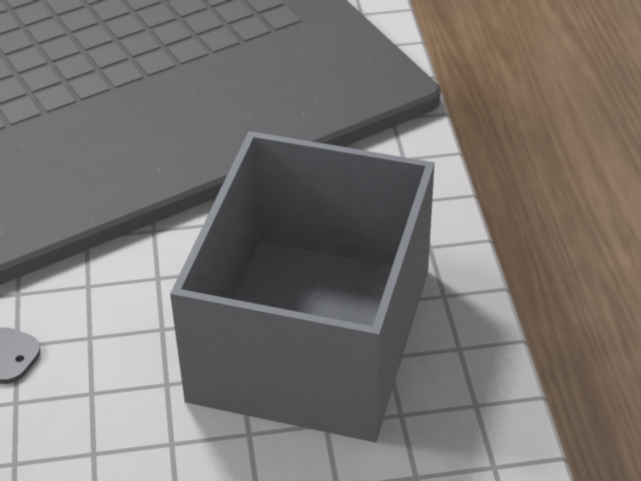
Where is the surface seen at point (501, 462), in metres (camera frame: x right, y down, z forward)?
(0.072, 0.089, 0.538)

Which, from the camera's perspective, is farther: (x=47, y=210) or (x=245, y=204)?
(x=47, y=210)

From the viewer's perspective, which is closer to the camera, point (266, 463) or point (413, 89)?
point (266, 463)

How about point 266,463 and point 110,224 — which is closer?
point 266,463

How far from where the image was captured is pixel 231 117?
2.219 ft

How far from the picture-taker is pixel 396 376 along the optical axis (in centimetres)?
56.9

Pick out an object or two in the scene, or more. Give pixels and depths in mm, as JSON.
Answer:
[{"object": "bin", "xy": [308, 261], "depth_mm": 616}]

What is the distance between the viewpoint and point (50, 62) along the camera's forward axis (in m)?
0.712

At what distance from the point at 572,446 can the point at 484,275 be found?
2.532ft

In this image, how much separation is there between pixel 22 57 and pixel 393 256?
24.1 cm

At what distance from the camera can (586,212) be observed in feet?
5.188

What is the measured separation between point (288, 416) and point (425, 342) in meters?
0.073

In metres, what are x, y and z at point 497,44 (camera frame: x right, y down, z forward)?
(0.240, -0.265, 1.820)

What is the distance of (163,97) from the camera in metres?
0.689

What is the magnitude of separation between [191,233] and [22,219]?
0.256ft

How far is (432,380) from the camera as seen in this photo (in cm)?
56.8

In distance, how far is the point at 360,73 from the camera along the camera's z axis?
0.701 meters

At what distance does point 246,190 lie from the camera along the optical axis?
586mm
